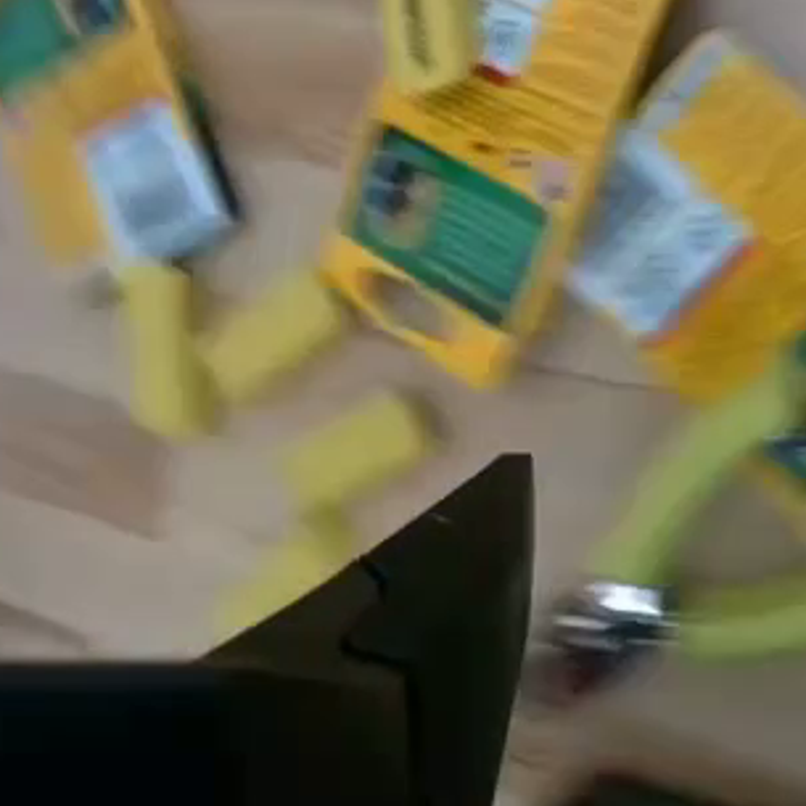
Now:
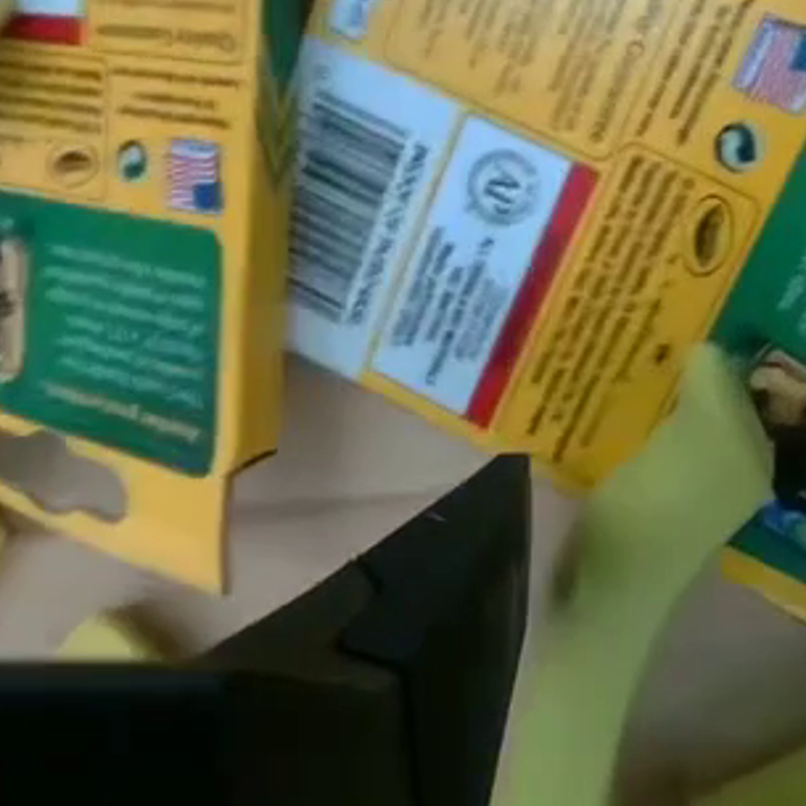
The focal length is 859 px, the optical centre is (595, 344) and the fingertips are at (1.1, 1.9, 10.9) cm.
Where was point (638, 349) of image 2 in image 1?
[748, 338]
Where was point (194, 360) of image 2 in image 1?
[515, 270]
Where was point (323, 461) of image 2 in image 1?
[550, 345]
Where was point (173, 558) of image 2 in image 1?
[463, 371]
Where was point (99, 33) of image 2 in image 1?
[522, 89]
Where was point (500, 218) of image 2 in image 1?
[695, 248]
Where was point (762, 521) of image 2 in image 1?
[787, 449]
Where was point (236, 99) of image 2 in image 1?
[588, 148]
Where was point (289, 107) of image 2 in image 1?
[609, 159]
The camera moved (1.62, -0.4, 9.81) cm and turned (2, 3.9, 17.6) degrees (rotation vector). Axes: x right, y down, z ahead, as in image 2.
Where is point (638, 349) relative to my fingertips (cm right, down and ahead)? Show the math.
In image 1: (748, 338)
Lens distortion: small
Corrected for the turn = (748, 338) rotated by (-2, -3.9, -17.6) degrees = (685, 331)
Shift in x = 685 - 638 = 47 px
Pixels from centre = 685 - 595 = 90 px
Depth = (focal length * move right - pixels from centre * move ahead) / shift = (859 * 1.62 - 90 * 9.81) / 47 = (1391.58 - 882.9) / 47 = 508.68 / 47 = 10.8 cm
Right of the camera = (x - centre x) * depth / focal length = (638 - 595) * 10.8 / 859 = 0.5 cm
Down from the camera = (y - centre y) * depth / focal length = (349 - 344) * 10.8 / 859 = 0.1 cm
Offset = (right, down, depth) - fingertips = (0.5, 0.1, 10.8) - (1.1, 1.9, 10.9) = (-0.6, -1.8, -0.1) cm
Would closing now pinch that exact spot? maybe
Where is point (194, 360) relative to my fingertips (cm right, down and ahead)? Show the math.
In image 1: (515, 270)
Lens distortion: small
Corrected for the turn = (515, 270) rotated by (-2, -3.9, -17.6) degrees = (442, 336)
Shift in x = 442 - 194 = 248 px
Pixels from centre = 442 - 595 = -153 px
Depth = (focal length * move right - pixels from centre * move ahead) / shift = (859 * 1.62 - (-153) * 9.81) / 248 = (1391.58 - (-1500.93)) / 248 = 2892.51 / 248 = 11.7 cm
Right of the camera = (x - centre x) * depth / focal length = (194 - 595) * 11.7 / 859 = -5.5 cm
Down from the camera = (y - centre y) * depth / focal length = (360 - 344) * 11.7 / 859 = 0.2 cm
Offset = (right, down, depth) - fingertips = (-5.5, 0.2, 11.7) - (1.1, 1.9, 10.9) = (-6.6, -1.7, 0.8) cm
Would closing now pinch that exact spot? no
